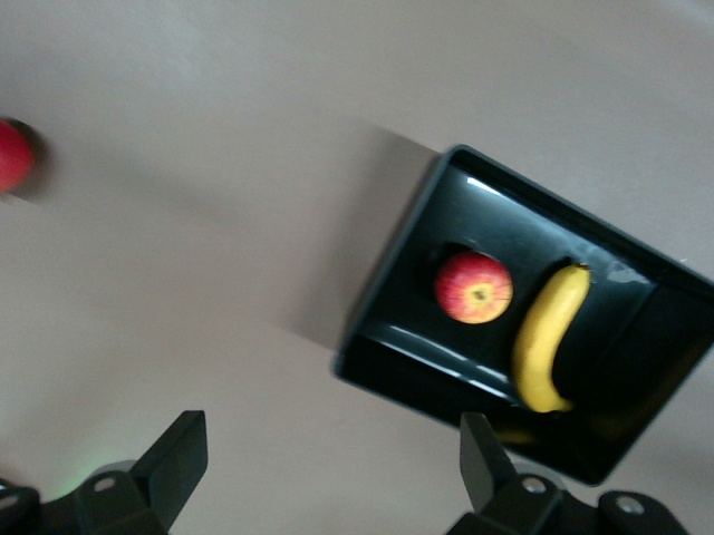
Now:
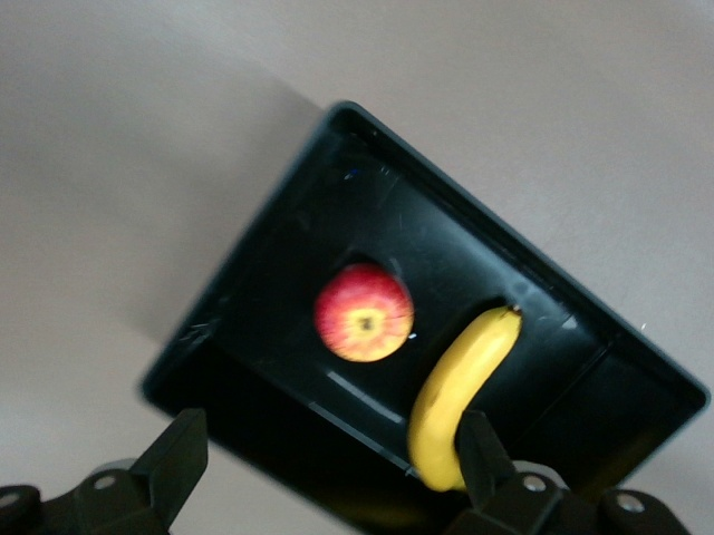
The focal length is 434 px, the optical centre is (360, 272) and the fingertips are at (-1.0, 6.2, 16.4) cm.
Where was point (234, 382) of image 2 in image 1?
[381, 357]
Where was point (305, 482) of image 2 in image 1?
[453, 416]
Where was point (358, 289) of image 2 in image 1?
[471, 271]
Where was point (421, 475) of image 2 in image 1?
[526, 403]
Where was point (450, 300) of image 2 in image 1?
[528, 266]
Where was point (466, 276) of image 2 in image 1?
[539, 246]
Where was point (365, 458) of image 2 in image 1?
[483, 396]
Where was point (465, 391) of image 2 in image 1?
[554, 333]
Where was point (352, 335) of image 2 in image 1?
[471, 305]
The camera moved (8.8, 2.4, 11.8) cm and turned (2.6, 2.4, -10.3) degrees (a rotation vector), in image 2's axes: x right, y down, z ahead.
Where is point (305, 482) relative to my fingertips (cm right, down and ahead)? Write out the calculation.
Match in image 1: (453, 416)
Lens distortion: small
Corrected for the turn = (453, 416) rotated by (-2.6, -2.4, 10.3) degrees = (406, 450)
Disparity in x = 406 - 305 = 101 px
Pixels from centre = 406 - 360 = 46 px
Depth = (focal length * move right - pixels from centre * move ahead) / disparity = (434 * 8.8 - 46 * 11.8) / 101 = (3819.2 - 542.8) / 101 = 3276.4 / 101 = 32.4 cm
Right of the camera ~ -4.2 cm
Down from the camera ~ 15.9 cm
From the fingertips = (right, down, depth) - fingertips = (-4.2, 15.9, 32.4) - (-1.0, 6.2, 16.4) = (-3.2, 9.7, 16.0) cm
If I closed now, would that point be between the fingertips? no
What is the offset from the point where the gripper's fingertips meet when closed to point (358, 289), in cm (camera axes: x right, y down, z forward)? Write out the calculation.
Match in image 1: (471, 271)
Lens distortion: small
Corrected for the turn = (471, 271) rotated by (-2.6, -2.4, 10.3) degrees = (449, 309)
Disparity in x = 449 - 358 = 91 px
Pixels from centre = 449 - 360 = 89 px
Depth = (focal length * move right - pixels from centre * move ahead) / disparity = (434 * 8.8 - 89 * 11.8) / 91 = (3819.2 - 1050.2) / 91 = 2769 / 91 = 30.4 cm
Right of the camera = (x - centre x) * depth / focal length = (358 - 360) * 30.4 / 434 = -0.1 cm
Down from the camera = (y - centre y) * depth / focal length = (289 - 272) * 30.4 / 434 = 1.2 cm
From the fingertips = (right, down, depth) - fingertips = (-0.1, 1.2, 30.4) - (-1.0, 6.2, 16.4) = (0.9, -5.0, 14.0) cm
If I closed now, would that point be between the fingertips? no
